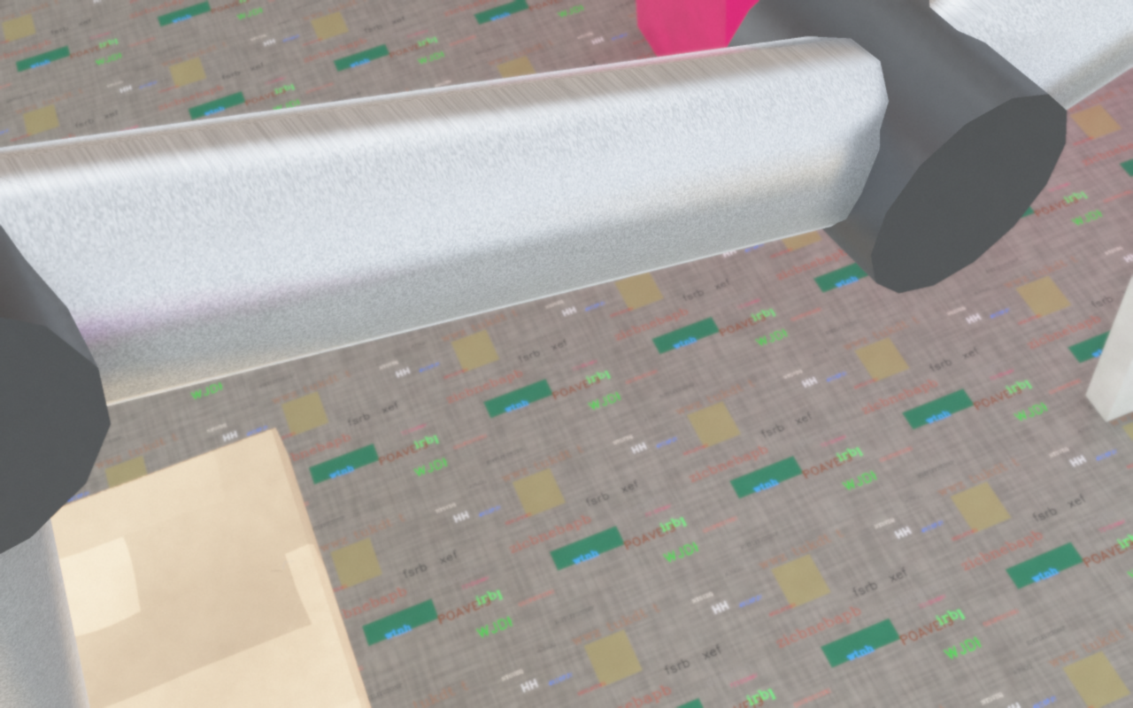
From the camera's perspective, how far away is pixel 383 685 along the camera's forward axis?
136.5cm

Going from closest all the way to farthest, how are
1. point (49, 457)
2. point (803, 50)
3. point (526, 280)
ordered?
point (49, 457), point (526, 280), point (803, 50)

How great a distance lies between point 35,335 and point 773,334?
142.0 cm

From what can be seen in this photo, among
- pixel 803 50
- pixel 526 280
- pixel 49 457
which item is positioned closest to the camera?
pixel 49 457

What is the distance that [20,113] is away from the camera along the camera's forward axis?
6.178 ft

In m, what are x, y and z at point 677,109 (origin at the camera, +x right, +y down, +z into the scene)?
(0.021, -0.046, 0.263)

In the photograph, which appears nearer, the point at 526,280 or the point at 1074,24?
the point at 526,280

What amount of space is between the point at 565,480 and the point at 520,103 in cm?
124.7

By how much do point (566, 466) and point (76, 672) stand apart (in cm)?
122.3

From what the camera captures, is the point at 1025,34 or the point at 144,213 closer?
the point at 144,213

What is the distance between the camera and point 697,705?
132.7 centimetres

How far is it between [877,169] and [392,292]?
0.378 feet

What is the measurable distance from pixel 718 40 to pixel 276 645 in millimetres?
1129

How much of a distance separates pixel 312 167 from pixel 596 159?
5.4cm

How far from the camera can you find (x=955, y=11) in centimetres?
30.6

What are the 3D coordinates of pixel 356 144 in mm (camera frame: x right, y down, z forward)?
(-34, -34, 227)

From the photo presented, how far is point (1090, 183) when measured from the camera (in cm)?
165.7

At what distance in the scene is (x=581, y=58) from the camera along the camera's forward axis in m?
1.853

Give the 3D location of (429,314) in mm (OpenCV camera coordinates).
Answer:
(-24, -7, 242)

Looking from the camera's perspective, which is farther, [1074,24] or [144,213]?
[1074,24]

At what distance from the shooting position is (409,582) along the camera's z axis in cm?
142.8

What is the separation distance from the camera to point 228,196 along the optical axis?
0.696ft

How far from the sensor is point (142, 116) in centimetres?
186.0
